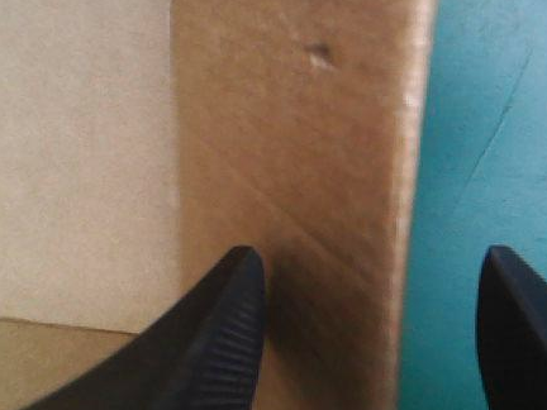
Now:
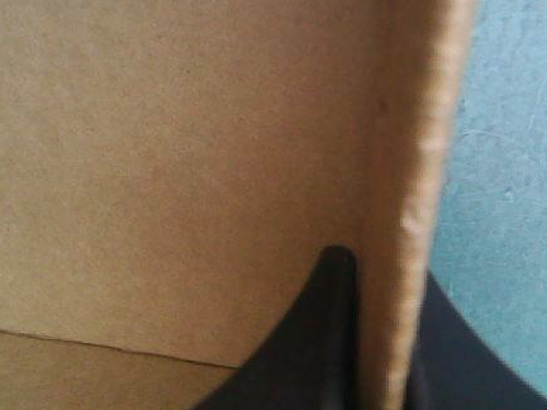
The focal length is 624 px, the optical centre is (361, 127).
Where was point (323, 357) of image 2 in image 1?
on the gripper
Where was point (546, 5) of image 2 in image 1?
out of view
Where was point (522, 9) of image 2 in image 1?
out of view
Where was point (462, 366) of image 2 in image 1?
on the gripper
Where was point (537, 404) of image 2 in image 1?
on the gripper
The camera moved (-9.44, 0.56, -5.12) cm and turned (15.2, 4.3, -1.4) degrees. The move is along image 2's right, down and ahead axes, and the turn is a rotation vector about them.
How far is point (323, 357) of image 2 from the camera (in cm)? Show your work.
Same point in image 1: it moves with the camera, so can't triangulate
Depth by eye ≈ 8.0 cm
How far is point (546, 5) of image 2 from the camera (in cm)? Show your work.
Same point in image 1: out of view, so can't triangulate
Depth by eye ≈ 24.9 cm
